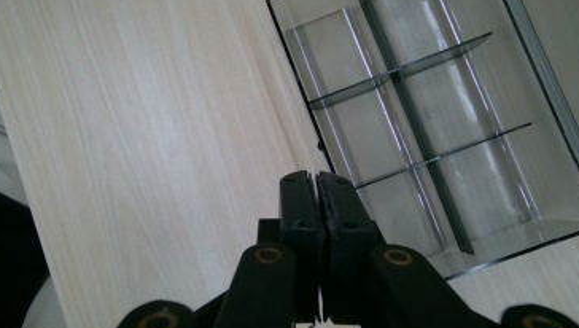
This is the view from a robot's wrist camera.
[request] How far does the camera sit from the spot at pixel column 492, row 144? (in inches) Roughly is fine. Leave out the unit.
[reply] 9
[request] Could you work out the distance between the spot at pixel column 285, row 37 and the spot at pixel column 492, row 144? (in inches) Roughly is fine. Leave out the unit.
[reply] 6
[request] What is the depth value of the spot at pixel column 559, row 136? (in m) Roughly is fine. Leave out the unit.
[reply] 0.23
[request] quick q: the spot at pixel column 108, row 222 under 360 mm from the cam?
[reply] Yep
